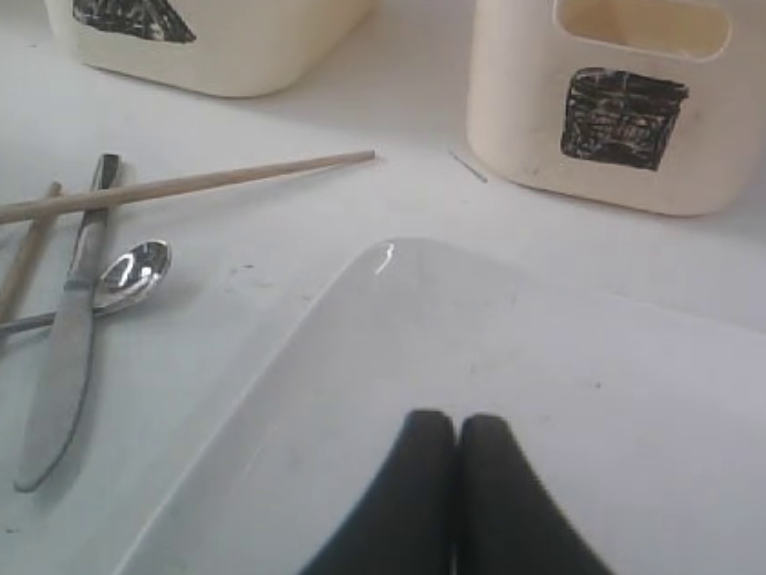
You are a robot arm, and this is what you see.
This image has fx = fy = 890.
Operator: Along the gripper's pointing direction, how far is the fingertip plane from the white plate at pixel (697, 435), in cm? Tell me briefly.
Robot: 19.8 cm more.
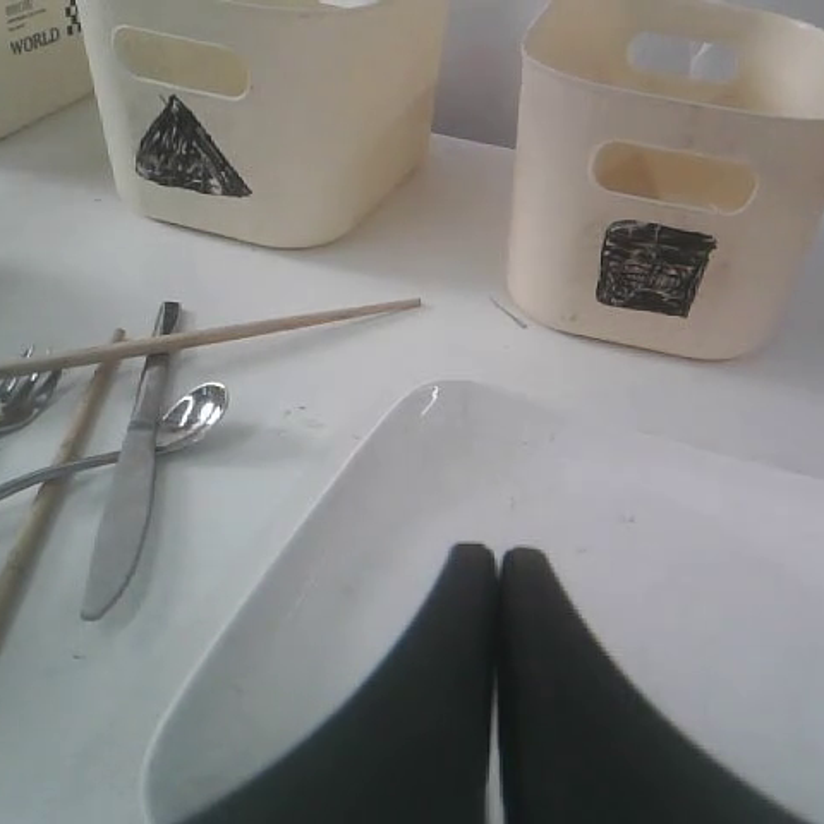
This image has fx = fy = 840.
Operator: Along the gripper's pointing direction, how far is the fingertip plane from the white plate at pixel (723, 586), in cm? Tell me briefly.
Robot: 18.8 cm more.
